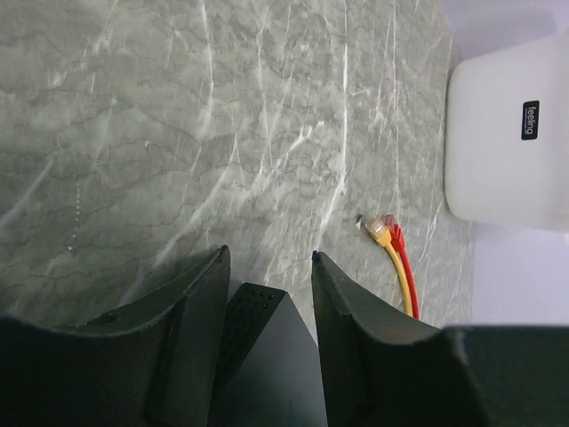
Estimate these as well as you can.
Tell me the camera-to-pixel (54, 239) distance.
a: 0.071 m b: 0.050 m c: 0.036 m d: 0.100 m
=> d
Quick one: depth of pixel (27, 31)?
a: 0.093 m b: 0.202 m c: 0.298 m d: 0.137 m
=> a
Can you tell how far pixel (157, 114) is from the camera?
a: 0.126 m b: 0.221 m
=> a
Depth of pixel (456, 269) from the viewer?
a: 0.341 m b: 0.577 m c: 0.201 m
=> b
